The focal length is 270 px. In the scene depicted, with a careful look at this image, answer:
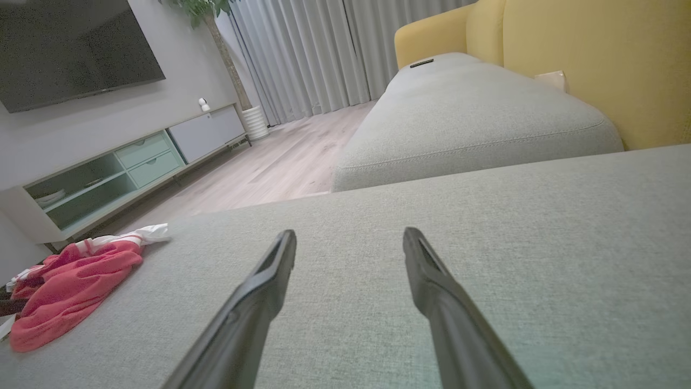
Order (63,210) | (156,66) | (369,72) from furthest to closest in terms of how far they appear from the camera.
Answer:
(369,72) > (156,66) > (63,210)

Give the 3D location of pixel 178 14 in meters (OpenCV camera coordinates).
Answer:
(-1.770, -2.133, 2.715)

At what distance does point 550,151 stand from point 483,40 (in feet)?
4.839

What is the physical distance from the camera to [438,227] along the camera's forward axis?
0.752 ft

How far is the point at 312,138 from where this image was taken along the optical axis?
99.82 inches

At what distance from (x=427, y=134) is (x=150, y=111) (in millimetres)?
2772

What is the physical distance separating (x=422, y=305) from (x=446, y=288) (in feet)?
0.035

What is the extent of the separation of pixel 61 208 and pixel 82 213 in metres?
0.111

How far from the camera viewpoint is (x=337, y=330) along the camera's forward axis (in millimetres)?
169

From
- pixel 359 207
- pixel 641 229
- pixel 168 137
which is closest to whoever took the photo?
pixel 641 229

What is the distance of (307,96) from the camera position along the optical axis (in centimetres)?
375.7

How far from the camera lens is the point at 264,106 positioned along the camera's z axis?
13.048ft

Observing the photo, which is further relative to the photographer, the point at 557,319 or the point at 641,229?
the point at 641,229

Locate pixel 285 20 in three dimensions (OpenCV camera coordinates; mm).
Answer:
(-763, -2478, 3316)

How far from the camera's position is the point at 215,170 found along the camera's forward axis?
254.3cm

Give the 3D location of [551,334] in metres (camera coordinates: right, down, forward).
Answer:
(0.104, 0.060, 0.131)

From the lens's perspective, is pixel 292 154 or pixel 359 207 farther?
pixel 292 154

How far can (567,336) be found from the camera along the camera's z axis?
0.128m

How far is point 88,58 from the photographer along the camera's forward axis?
185.6cm

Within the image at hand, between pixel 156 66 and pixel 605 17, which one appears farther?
pixel 156 66

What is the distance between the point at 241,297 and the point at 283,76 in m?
4.206

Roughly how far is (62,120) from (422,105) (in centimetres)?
242.9

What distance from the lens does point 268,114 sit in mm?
4038
